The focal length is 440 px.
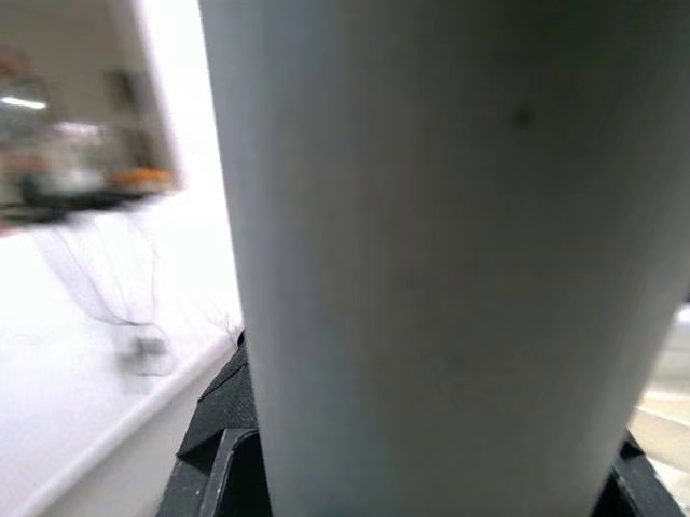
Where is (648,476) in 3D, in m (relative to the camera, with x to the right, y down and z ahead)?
(0.044, 0.032, 0.063)

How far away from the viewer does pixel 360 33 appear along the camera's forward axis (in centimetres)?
3.7

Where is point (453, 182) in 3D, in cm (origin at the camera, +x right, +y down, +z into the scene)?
(1.0, -0.7, 3.9)

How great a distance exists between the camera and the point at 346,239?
4.4 cm

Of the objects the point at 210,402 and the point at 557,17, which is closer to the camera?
the point at 557,17

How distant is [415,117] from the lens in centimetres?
3.8

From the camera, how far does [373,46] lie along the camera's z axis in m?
0.037

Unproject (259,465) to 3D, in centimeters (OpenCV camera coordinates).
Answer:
(-1.3, 3.1, 6.3)

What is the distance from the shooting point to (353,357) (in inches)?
1.91

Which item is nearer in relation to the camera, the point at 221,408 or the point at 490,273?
the point at 490,273

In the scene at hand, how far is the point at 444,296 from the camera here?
0.143ft

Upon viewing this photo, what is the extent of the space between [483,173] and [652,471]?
0.057 meters

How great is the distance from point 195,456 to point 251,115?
0.159 ft

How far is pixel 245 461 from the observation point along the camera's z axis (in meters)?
0.062

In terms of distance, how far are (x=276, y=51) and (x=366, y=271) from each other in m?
0.023

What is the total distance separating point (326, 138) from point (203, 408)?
0.170 ft

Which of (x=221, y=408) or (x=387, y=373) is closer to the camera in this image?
(x=387, y=373)

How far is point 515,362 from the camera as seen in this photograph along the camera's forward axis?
46 mm

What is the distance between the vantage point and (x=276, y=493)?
0.203 ft

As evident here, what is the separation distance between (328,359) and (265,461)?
2.3cm
